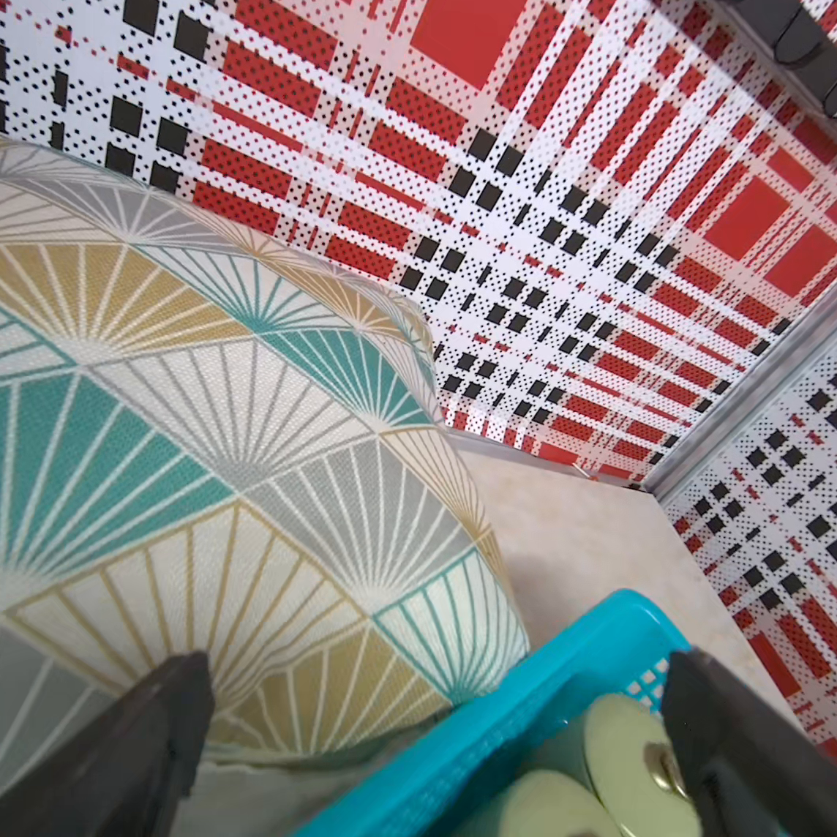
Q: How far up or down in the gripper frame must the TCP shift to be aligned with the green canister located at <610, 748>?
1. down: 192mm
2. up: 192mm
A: 1
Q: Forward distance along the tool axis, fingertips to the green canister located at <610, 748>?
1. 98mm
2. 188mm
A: 1
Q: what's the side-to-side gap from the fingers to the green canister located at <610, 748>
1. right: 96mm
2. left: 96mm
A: 1
